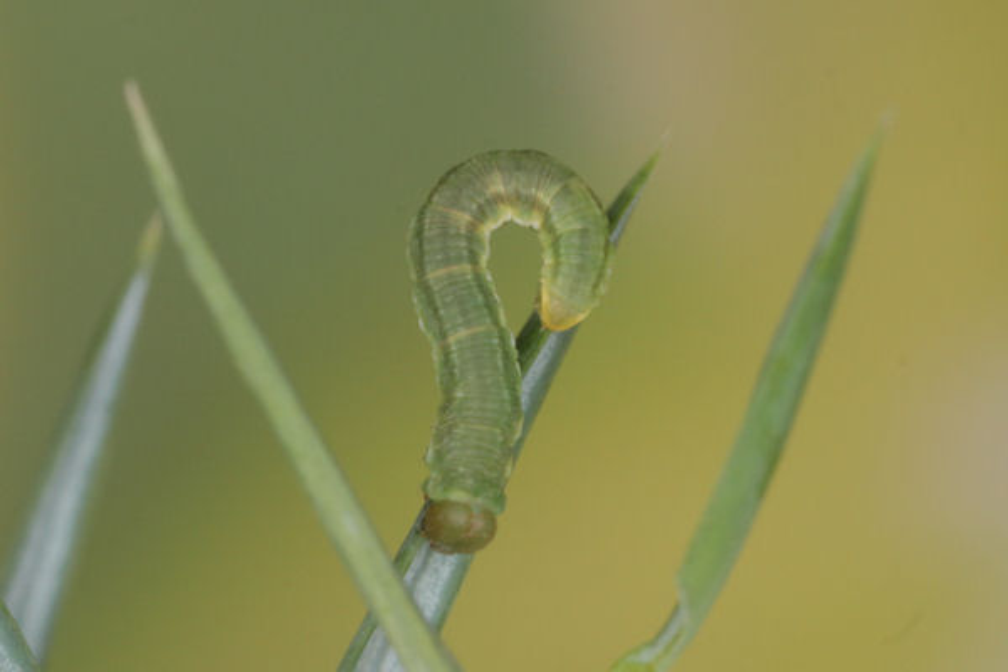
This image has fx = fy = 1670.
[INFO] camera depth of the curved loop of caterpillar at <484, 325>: 4 cm
